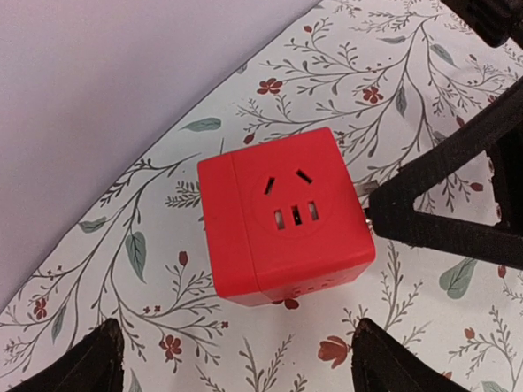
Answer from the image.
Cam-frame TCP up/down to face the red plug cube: Up
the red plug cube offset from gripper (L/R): Right: 0.02 m
